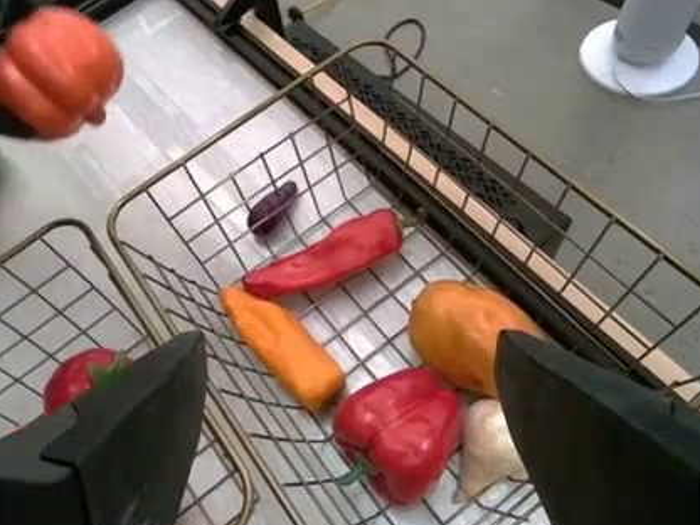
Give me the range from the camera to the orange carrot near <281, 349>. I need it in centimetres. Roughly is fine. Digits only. 38
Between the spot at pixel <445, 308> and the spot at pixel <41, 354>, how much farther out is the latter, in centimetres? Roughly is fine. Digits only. 7
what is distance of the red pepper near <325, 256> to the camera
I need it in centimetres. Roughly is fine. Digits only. 41
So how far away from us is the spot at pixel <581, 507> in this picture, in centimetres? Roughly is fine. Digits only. 9
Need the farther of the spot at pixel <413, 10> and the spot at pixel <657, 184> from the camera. spot at pixel <413, 10>
